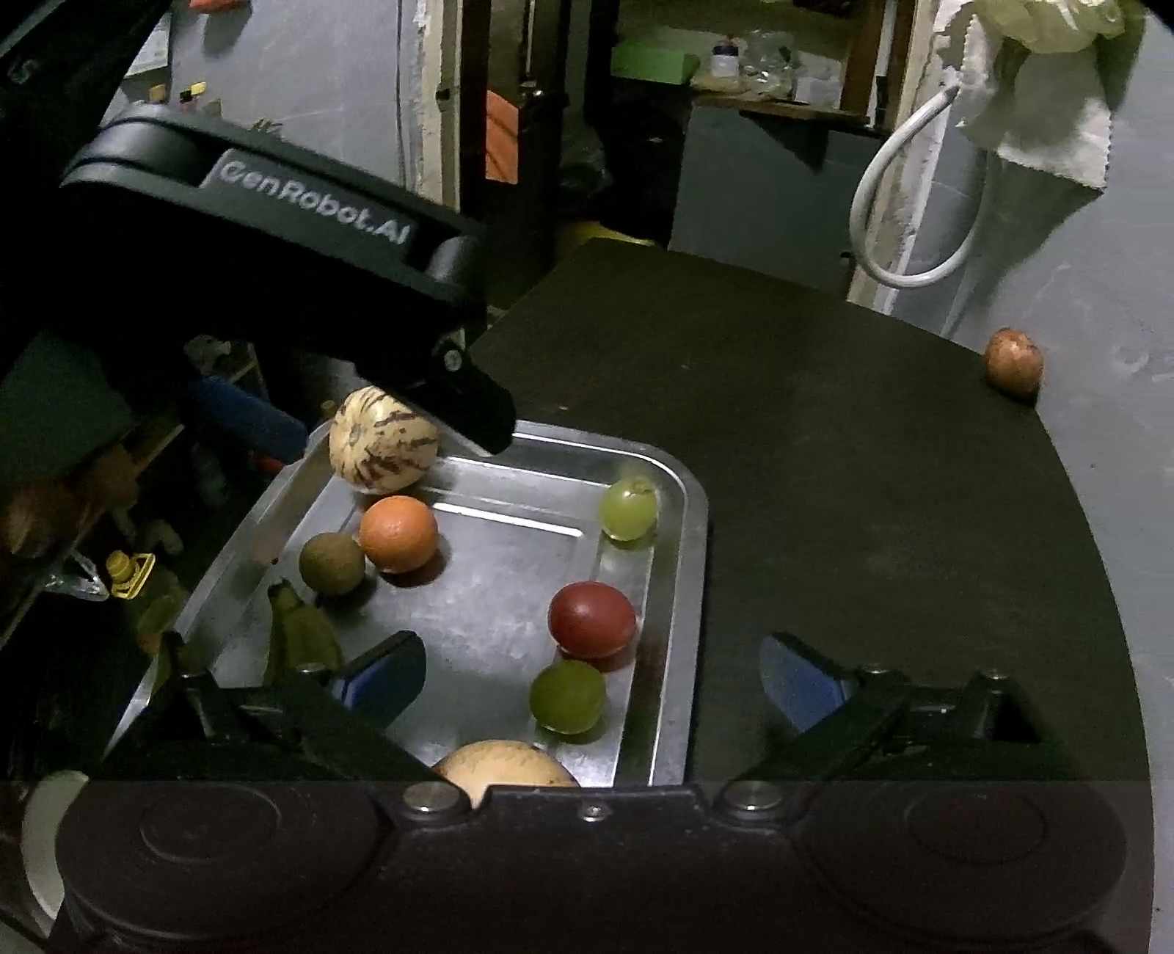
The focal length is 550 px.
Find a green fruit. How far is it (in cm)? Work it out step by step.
Location: (569, 693)
Opposite edges: (529, 697), (605, 697)
Span in pixels = 605 − 529 = 76 px
Real span ≈ 2.6 cm
Distance = focal length × real span ÷ span in pixels = 550 × 2.6 ÷ 76 = 18.8 cm
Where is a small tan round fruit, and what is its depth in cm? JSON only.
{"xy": [332, 564], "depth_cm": 20.2}
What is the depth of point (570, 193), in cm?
148.7
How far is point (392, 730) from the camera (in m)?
0.179
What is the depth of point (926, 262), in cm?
62.3
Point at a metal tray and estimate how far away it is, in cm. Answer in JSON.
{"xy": [515, 514], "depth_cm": 25.7}
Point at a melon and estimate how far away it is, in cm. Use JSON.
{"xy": [381, 445], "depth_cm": 22.5}
